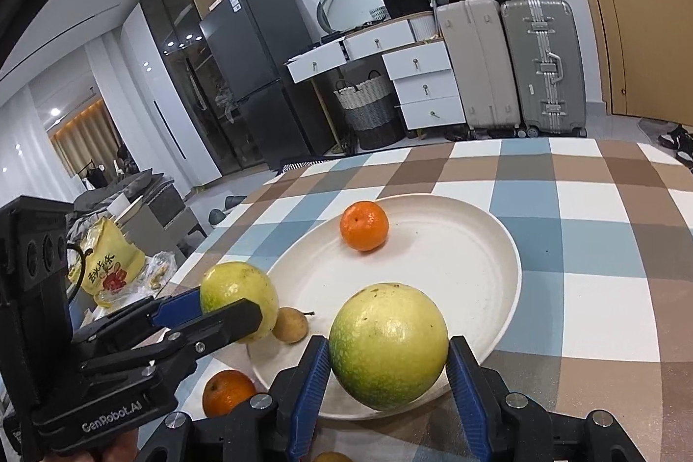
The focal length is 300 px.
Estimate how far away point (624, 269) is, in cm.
19.1
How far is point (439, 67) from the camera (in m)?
1.461
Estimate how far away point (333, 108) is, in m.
2.122
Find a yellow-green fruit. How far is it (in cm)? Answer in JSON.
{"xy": [388, 334], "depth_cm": 11.1}
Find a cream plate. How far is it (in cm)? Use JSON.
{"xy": [448, 248], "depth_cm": 26.8}
